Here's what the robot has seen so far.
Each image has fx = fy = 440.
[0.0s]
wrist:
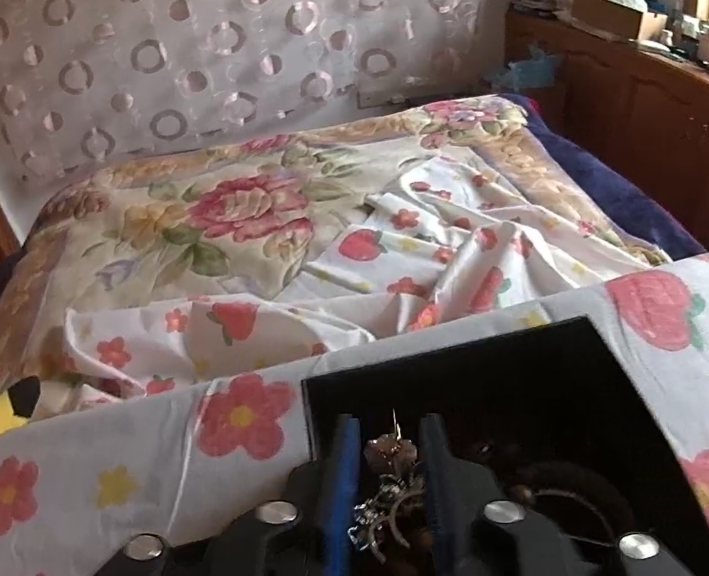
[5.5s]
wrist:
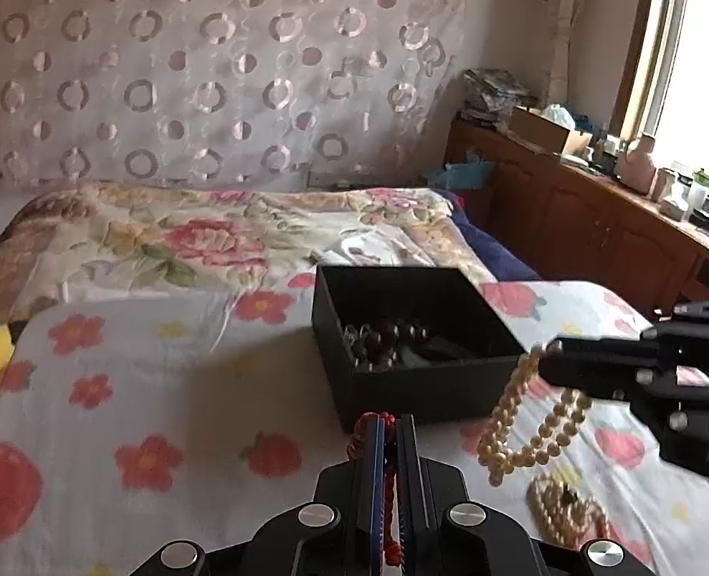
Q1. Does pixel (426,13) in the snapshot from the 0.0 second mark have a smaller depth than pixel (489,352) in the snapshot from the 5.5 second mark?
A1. No

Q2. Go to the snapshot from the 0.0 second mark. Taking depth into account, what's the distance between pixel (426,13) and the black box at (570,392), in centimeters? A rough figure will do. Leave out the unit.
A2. 192

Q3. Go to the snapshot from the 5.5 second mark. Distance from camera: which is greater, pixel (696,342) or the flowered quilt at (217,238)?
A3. flowered quilt at (217,238)

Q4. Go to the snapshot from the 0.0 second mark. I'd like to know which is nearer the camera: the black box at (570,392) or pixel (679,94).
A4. black box at (570,392)

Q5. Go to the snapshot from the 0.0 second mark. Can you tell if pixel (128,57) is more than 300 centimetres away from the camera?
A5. No

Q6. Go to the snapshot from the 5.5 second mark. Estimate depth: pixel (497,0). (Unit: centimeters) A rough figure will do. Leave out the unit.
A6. 193

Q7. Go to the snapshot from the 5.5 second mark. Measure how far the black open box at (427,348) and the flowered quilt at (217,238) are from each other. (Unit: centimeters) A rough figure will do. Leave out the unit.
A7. 89

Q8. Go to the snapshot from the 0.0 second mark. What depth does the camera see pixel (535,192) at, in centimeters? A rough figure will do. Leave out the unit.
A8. 85

